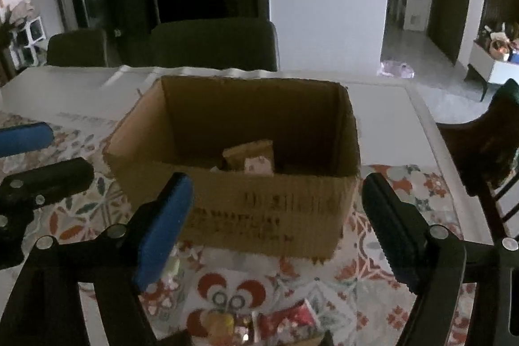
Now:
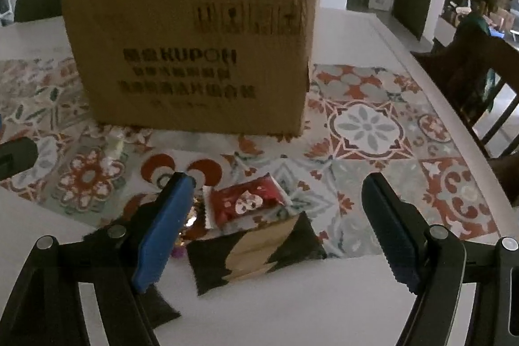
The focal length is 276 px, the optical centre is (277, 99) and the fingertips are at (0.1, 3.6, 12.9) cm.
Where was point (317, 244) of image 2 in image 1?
out of view
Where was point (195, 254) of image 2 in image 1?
out of view
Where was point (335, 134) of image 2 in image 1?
[363, 255]
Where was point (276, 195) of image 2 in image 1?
[308, 319]
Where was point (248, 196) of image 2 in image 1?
[287, 322]
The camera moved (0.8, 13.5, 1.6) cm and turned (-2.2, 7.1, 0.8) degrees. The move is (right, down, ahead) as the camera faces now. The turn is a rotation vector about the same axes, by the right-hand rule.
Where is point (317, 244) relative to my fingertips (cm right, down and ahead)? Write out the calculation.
Same point in image 1: out of view, so can't triangulate
Depth ~ 16.8 cm
Right of the camera ~ 2.7 cm
Down from the camera ~ 9.8 cm
Offset = (right, down, depth) - fingertips = (2.7, 9.8, 16.8) - (0.1, 3.6, 12.9) = (2.6, 6.2, 3.9) cm
Is that point where the fingertips would close? no
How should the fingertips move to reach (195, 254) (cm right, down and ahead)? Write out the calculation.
Same point in image 1: out of view, so can't triangulate
Depth ~ 16.0 cm
Right of the camera ~ -5.5 cm
Down from the camera ~ 10.5 cm
Offset = (right, down, depth) - fingertips = (-5.5, 10.5, 16.0) - (0.1, 3.6, 12.9) = (-5.6, 6.9, 3.1) cm
Is that point where the fingertips would close? no
